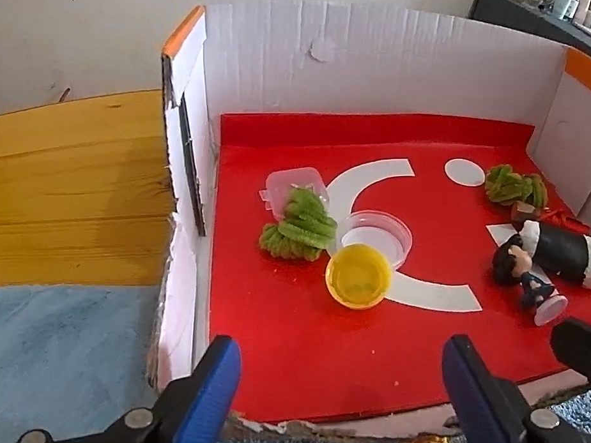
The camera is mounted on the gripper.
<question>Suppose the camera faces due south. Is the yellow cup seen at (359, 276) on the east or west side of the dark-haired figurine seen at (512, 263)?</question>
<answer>east</answer>
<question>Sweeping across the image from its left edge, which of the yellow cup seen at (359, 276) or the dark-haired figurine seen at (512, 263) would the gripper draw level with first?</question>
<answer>the yellow cup</answer>
